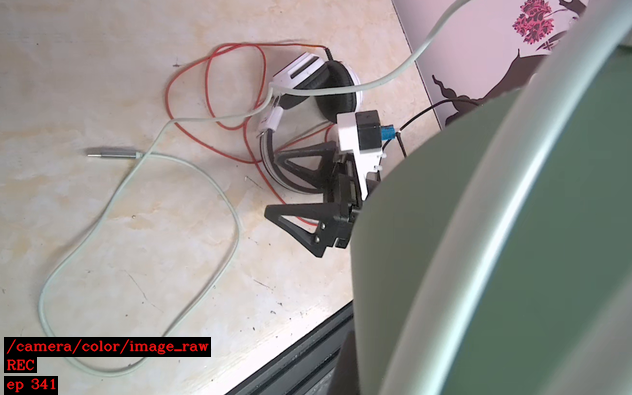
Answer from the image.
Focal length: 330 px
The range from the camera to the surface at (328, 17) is 66.5 cm.
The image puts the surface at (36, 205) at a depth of 39.4 cm.
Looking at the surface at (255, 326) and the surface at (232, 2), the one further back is the surface at (232, 2).
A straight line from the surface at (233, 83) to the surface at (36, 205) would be 27.3 cm long.
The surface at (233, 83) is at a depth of 52.9 cm.
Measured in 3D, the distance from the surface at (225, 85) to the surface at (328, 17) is 29.1 cm.
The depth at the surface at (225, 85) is 52.3 cm.
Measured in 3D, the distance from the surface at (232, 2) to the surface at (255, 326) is 48.5 cm.
